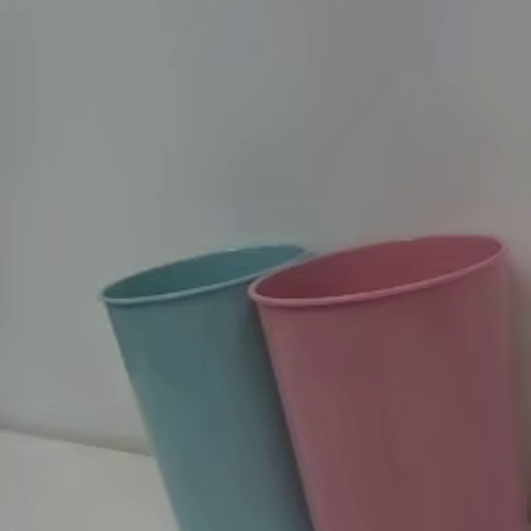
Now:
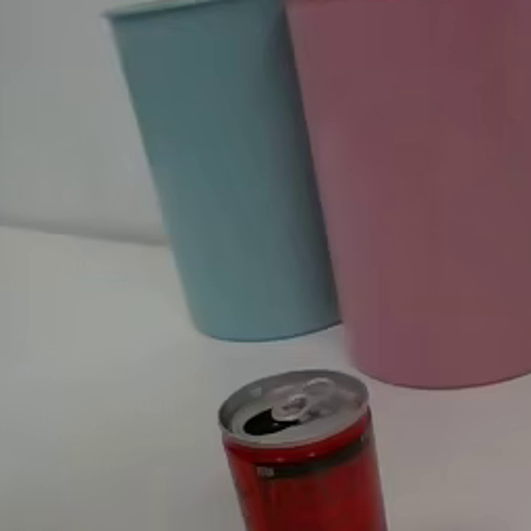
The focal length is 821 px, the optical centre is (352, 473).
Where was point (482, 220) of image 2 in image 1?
[439, 481]
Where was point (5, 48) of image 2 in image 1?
[8, 281]
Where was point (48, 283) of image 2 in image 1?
[48, 496]
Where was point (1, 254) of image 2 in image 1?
[3, 461]
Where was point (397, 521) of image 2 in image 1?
out of view
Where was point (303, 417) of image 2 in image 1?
out of view
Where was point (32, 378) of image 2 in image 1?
out of view
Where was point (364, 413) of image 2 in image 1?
out of view
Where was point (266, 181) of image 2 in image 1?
[246, 433]
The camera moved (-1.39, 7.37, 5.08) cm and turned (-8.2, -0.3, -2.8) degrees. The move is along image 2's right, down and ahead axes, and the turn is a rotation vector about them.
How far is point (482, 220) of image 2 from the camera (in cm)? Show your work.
Same point in image 1: (439, 481)
Lens distortion: small
Corrected for the turn = (439, 481) rotated by (8.2, 0.3, 2.8) degrees = (447, 367)
Parallax in y = 367 − 220 = 147 px
Pixels from centre = 367 − 473 = -106 px
Depth = (focal length × move down − pixels from centre × move ahead) / parallax = (821 × 7.37 − (-106) × 5.08) / 147 = (6050.77 − (-538.48)) / 147 = 6589.25 / 147 = 44.8 cm
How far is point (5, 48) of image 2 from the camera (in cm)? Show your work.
Same point in image 1: (8, 281)
Lens distortion: too large to triangulate
Depth ≈ 84.0 cm
